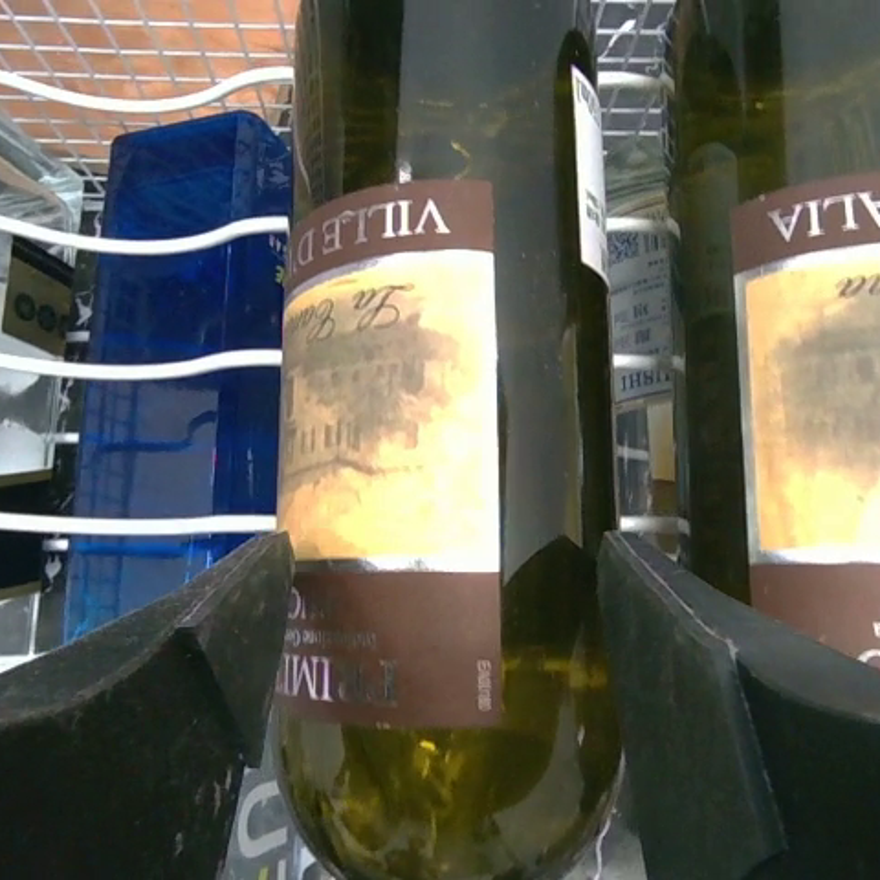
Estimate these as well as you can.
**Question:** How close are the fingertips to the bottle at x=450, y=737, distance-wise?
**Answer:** 1.3 in

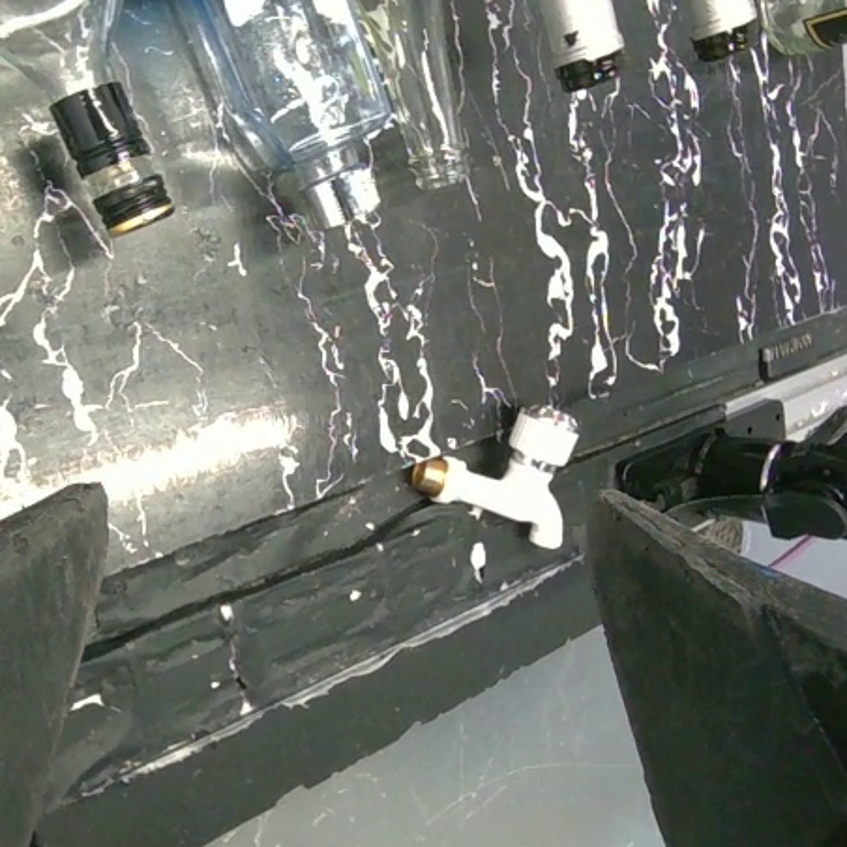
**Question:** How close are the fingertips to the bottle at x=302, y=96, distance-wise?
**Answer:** 9.4 in

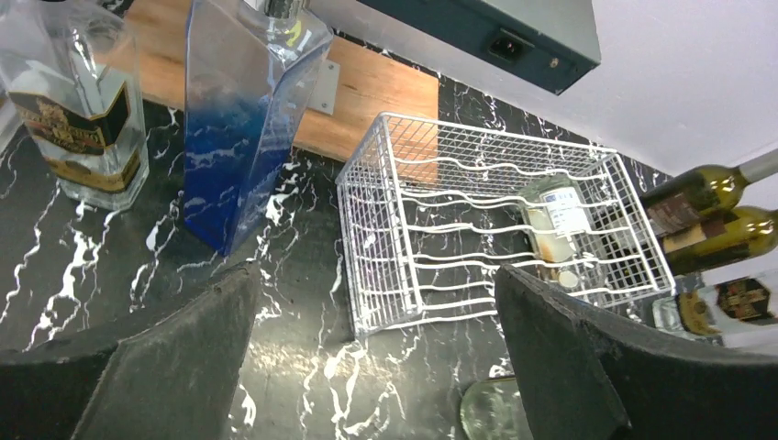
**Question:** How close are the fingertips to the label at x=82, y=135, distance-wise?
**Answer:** 10.5 in

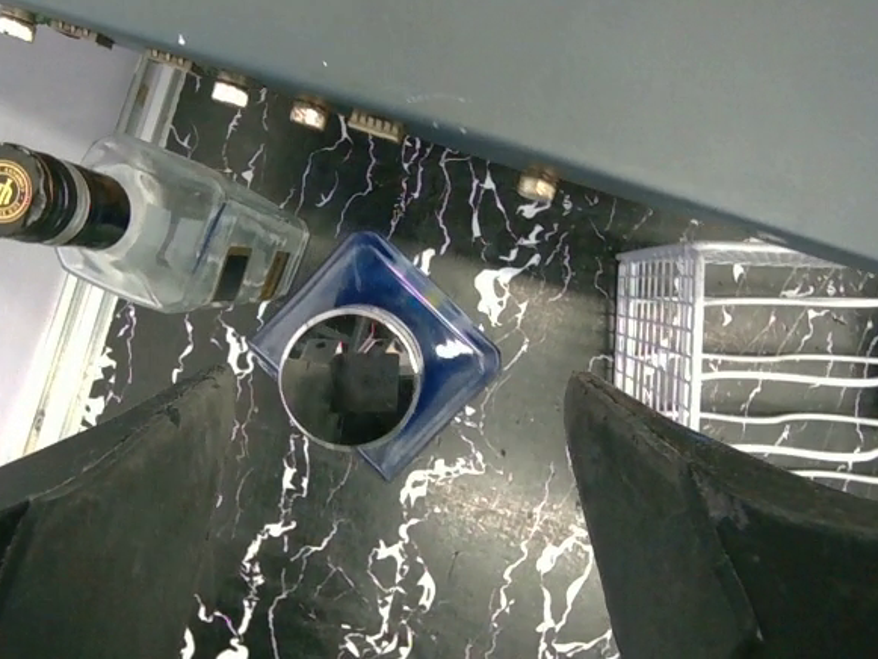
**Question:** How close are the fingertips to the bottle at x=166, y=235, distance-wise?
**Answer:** 6.3 in

